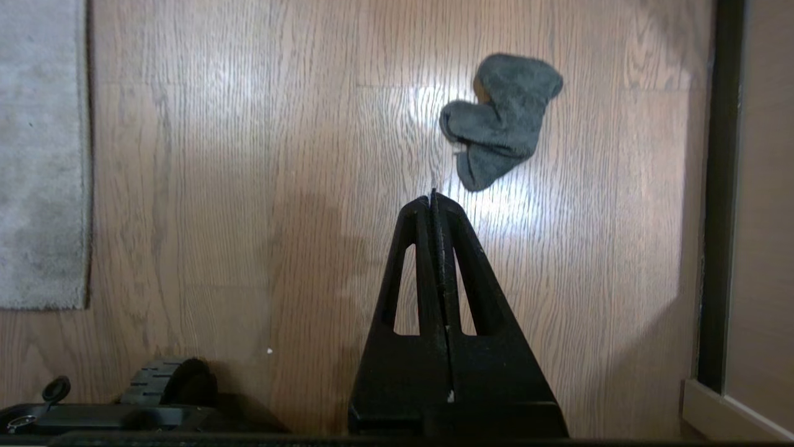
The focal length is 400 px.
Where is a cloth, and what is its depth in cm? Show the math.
Location: (499, 118)
Edge pixels: (456, 168), (545, 62)
Span in the image = √((545 - 456)² + (168 - 62)²) = 138 px
Physical span ≈ 19.2 cm
Depth = focal length · physical span / span in the image = 400 · 19.2 / 138 = 55.7 cm
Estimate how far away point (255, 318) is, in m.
0.593
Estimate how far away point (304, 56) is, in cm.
58.3
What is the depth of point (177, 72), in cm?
58.8
